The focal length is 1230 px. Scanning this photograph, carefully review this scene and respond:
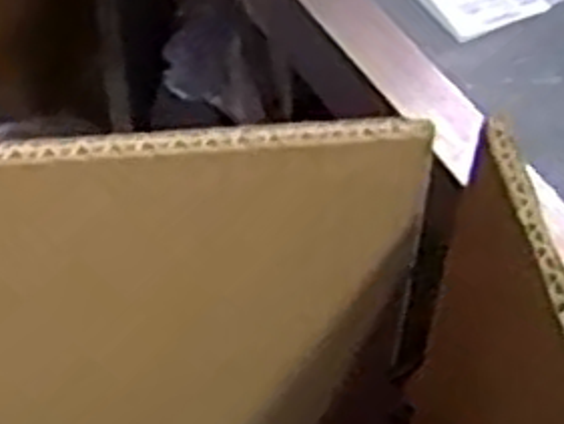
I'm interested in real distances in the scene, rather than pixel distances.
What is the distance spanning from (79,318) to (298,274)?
0.066m

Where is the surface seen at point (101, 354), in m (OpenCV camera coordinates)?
(-0.055, 0.043, 0.377)

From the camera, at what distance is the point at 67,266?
13.42 inches

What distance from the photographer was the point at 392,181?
330 millimetres

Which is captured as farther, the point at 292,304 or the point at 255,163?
the point at 292,304

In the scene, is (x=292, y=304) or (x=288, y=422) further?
(x=288, y=422)

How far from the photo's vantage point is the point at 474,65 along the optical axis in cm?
44.9

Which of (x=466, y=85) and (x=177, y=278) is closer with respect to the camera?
(x=177, y=278)

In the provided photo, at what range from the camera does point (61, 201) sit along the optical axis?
0.318m

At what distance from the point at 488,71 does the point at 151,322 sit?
6.37 inches

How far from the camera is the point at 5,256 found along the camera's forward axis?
1.098 feet

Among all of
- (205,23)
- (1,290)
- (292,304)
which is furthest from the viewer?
(205,23)

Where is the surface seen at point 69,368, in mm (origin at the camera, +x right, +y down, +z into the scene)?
(-65, 48, 379)

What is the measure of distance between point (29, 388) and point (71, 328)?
0.032m

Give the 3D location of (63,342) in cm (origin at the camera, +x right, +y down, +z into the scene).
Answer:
(-6.4, 3.9, 36.9)

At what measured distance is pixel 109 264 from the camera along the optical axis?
34.3cm

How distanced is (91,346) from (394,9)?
185 millimetres

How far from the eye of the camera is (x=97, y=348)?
374 millimetres

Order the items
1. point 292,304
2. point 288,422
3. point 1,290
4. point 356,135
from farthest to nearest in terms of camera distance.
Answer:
point 288,422, point 292,304, point 1,290, point 356,135

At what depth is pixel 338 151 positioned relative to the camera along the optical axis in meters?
0.319

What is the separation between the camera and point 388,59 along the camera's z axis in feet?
1.442

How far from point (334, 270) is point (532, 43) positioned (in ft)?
0.489
